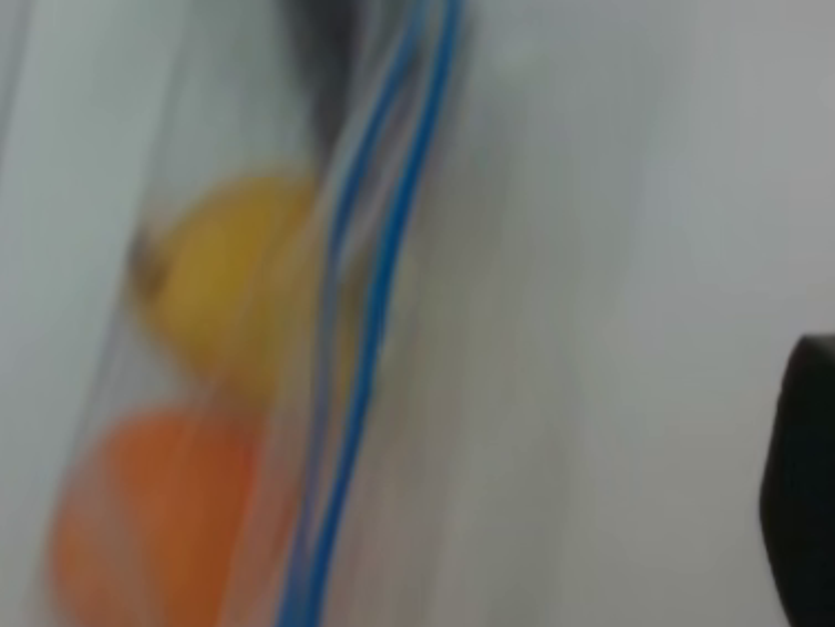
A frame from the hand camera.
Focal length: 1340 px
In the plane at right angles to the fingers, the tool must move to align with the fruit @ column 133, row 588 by 4.0 centimetres left and 24.0 centimetres down.
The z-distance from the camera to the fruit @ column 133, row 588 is 44.2 centimetres.
